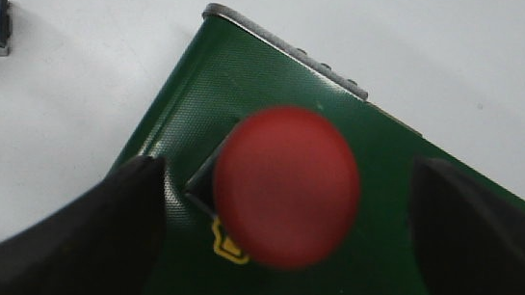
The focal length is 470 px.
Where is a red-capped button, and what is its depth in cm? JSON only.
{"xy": [286, 190], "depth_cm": 13.1}
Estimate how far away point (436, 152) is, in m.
0.22
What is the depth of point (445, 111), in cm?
30.5
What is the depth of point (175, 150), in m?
0.18
